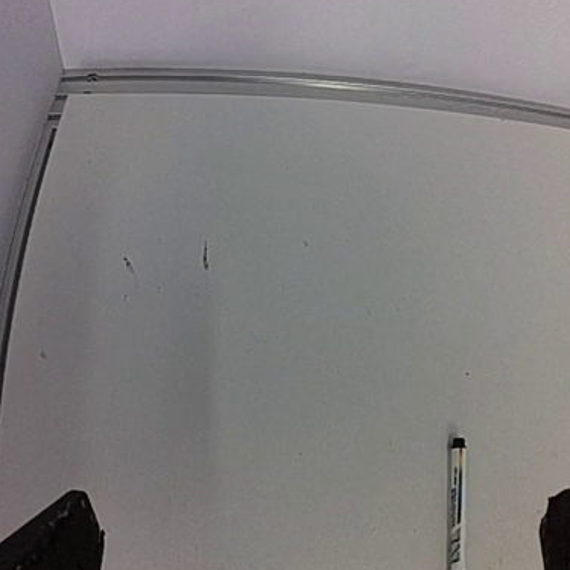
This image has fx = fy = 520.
1. Judging by the camera view, is the whiteboard near 280,292 farther away than 700 mm from the gripper's fingertips, straight-line? Return a boolean.
false
2. Is the marker near 458,449 to be moved right or left in the image to line up with the gripper, which stays still?
left
3. In the image, to move the whiteboard near 280,292 to the marker near 458,449, is the direction down or up?
down
